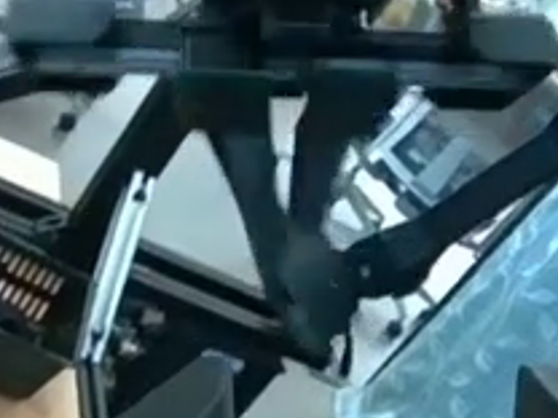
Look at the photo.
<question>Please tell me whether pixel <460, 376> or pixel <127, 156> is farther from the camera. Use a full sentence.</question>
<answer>Of pixel <460, 376> and pixel <127, 156>, the one farther from the camera is pixel <460, 376>.</answer>
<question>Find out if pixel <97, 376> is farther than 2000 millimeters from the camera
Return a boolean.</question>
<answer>False</answer>
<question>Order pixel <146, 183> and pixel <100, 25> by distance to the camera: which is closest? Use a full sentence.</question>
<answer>Between pixel <146, 183> and pixel <100, 25>, the one closer to the camera is pixel <100, 25>.</answer>
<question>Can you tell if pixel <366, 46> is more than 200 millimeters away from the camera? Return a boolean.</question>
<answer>True</answer>
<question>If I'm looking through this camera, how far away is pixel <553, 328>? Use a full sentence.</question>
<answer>The estimated depth of pixel <553, 328> from the camera is 2092 millimeters.</answer>
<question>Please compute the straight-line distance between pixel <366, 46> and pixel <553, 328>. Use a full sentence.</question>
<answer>distance from pixel <366, 46> to pixel <553, 328> is roughly 1941 millimeters</answer>
